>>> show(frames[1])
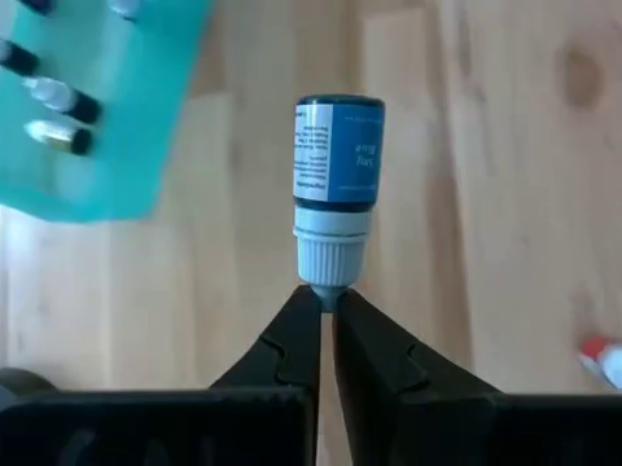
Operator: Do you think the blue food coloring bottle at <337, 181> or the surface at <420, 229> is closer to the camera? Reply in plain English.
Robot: The blue food coloring bottle at <337, 181>, it seems.
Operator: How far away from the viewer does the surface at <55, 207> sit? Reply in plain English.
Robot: Estimated at 28.6 cm.
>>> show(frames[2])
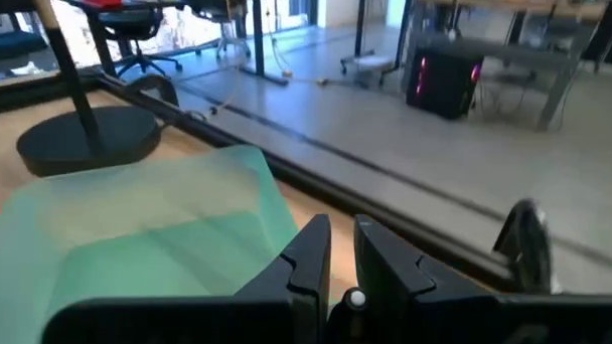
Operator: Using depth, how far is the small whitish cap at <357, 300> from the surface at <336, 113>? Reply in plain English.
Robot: Approximately 265.5 cm.
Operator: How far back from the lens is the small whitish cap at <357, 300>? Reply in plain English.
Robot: Around 7.9 cm.
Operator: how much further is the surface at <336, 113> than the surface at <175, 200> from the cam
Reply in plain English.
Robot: Just about 237.0 cm.
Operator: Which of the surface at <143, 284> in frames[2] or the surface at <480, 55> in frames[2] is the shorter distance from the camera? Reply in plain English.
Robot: That would be the surface at <143, 284> in frames[2].
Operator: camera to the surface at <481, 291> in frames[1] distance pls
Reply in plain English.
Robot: Maybe 22.0 cm.
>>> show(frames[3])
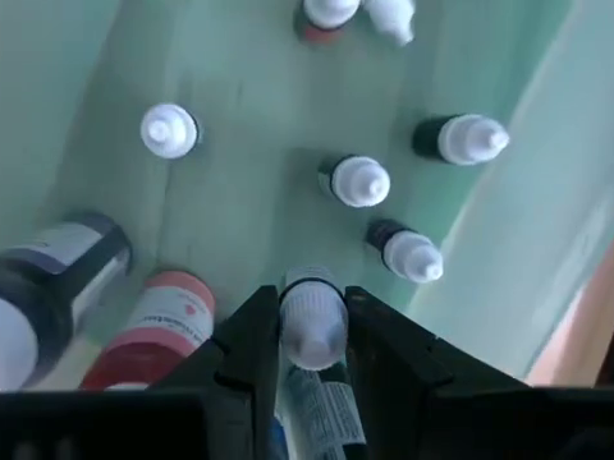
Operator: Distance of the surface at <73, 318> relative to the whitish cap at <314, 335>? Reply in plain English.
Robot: Somewhere around 7.6 cm.
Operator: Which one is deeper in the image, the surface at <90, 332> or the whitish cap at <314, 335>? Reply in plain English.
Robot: That's the surface at <90, 332>.
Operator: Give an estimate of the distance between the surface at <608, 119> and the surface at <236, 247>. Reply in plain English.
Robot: Straight line: 18.3 cm.
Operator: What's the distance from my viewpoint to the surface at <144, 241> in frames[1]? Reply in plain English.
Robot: Close to 27.0 cm.
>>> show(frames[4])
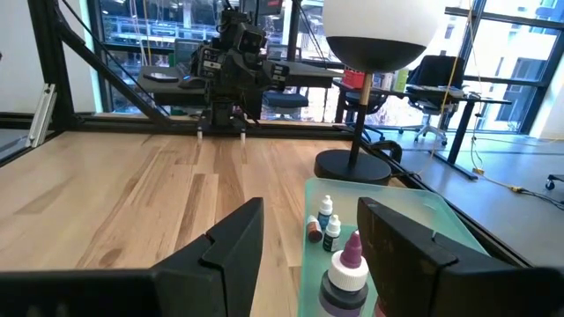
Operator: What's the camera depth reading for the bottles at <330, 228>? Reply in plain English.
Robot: Close to 35.2 cm.
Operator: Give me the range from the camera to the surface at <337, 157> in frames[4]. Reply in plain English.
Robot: 60.3 cm, roughly.
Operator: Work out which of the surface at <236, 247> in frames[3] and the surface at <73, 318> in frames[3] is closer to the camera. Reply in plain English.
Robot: The nearer one is the surface at <73, 318> in frames[3].
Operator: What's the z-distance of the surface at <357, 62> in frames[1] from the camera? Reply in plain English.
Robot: Close to 24.8 cm.
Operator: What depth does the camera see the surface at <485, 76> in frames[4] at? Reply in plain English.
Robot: Estimated at 385.7 cm.
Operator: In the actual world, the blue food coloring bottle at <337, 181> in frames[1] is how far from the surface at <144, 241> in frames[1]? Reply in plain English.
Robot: Just about 21.5 cm.
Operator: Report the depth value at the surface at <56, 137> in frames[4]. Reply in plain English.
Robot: 61.5 cm or so.
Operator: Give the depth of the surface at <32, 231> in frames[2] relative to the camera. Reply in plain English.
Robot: That's 24.3 cm.
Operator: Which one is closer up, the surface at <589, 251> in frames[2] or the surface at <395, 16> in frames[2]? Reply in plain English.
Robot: The surface at <589, 251> in frames[2] is the nearer one.
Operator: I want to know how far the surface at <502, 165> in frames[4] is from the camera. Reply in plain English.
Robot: Roughly 325.8 cm from the viewpoint.
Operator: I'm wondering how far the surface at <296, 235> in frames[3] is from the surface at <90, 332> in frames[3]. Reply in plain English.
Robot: It's about 10.4 cm.
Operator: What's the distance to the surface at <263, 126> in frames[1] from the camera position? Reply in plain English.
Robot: Close to 25.8 cm.
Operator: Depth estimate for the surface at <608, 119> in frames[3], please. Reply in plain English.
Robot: 20.4 cm from the camera.
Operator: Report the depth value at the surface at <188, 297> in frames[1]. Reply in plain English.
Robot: Looks like 25.9 cm.
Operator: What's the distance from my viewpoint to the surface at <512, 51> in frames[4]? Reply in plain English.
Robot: It's 377.1 cm away.
